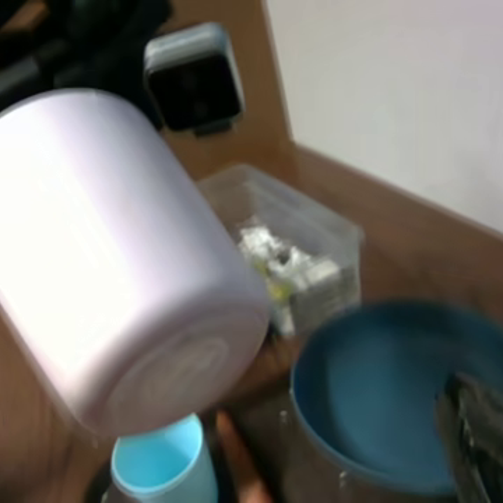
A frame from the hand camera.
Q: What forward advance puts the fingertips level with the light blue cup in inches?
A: 8.0 inches
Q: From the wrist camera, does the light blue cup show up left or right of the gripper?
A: left
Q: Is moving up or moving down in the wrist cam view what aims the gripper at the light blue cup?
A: down
